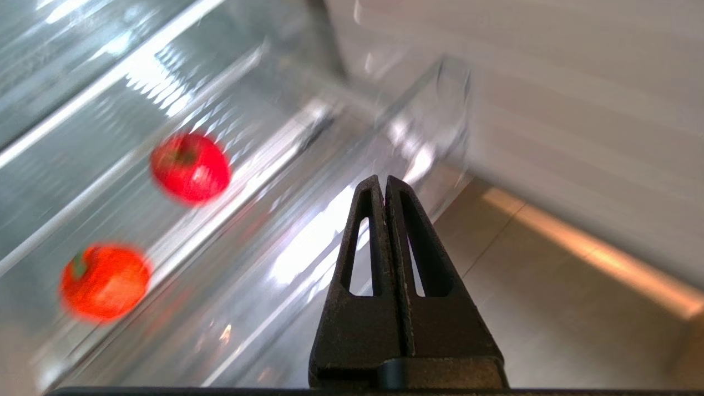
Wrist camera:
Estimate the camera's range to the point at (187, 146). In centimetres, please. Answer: 38.0 centimetres.
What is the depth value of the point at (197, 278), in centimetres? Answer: 46.2 centimetres.
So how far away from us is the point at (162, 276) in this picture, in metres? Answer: 0.462 metres.
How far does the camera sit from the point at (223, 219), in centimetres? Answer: 48.3 centimetres.
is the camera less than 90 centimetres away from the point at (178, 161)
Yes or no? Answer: Yes.
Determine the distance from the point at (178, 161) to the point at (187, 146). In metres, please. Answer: 0.018 metres.
